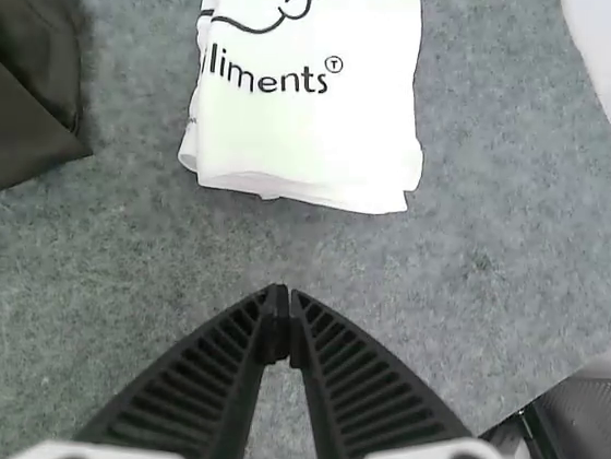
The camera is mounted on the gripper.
[request] Give the 3D distance separating point (391,292) and point (457,27). In m, please.
[reply] 0.227
[request] Tell which is farther away: point (391,292) or point (457,27).
[reply] point (457,27)
[request] How far back from point (55,113) is point (556,107) along the optical axis? In m, please.
[reply] 0.145
[request] Is point (14,392) at less than 0.1 meters from the camera? Yes or no?
[reply] No.
[request] the depth at point (359,301)? In m, please.
[reply] 0.319
[request] distance from camera to point (564,324)? In m, please.
[reply] 0.372
